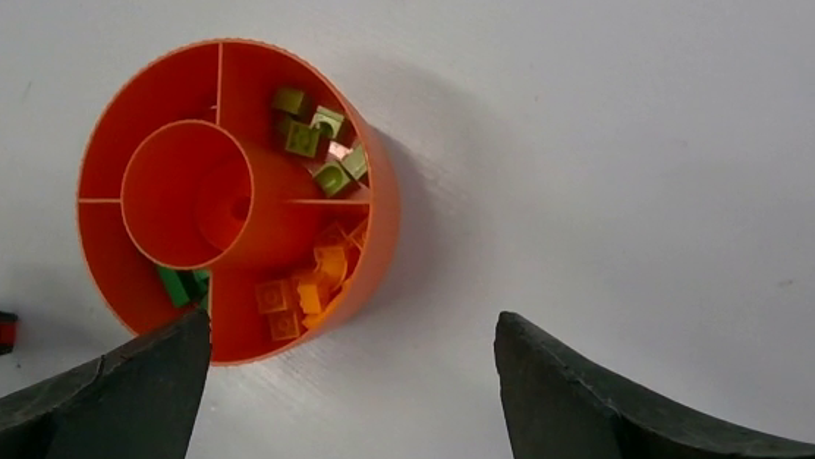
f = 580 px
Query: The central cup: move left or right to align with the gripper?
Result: right
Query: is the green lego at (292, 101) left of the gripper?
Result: yes
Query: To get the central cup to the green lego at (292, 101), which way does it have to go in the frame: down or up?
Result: up
